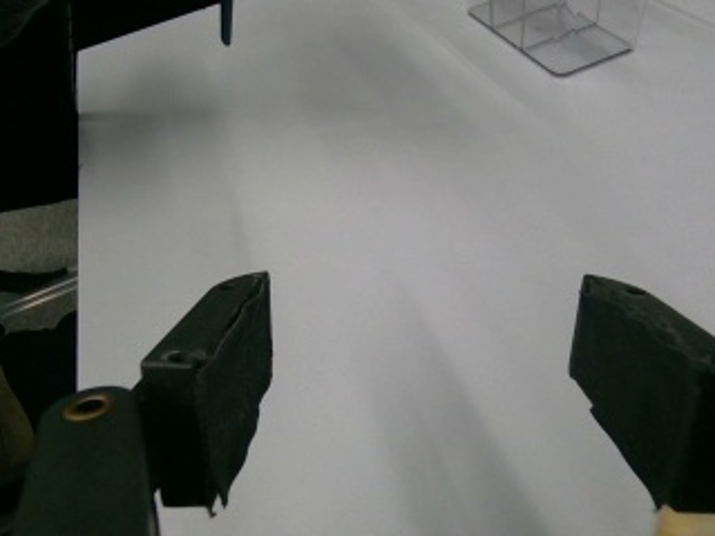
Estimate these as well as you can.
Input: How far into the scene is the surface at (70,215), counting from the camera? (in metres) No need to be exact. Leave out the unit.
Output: 1.38
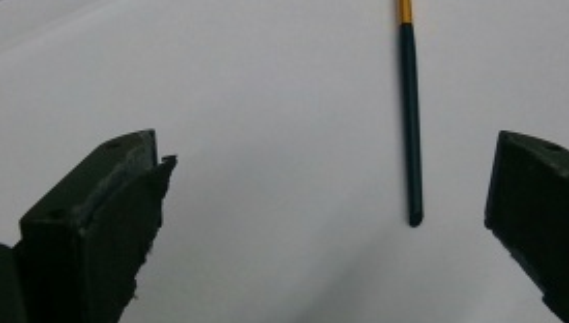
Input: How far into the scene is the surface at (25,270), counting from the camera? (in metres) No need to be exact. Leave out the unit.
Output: 0.07
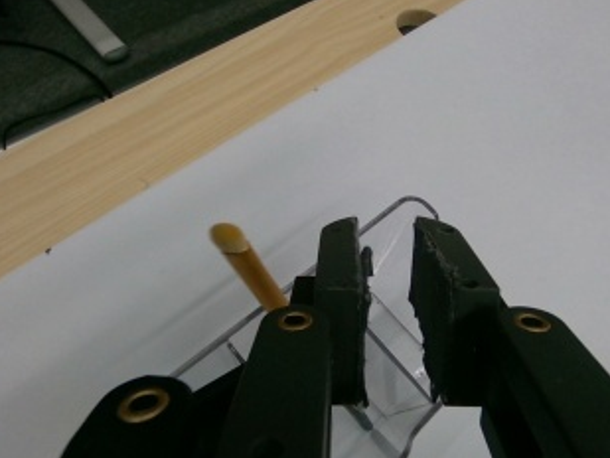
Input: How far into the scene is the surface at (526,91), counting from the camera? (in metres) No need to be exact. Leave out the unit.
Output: 0.33
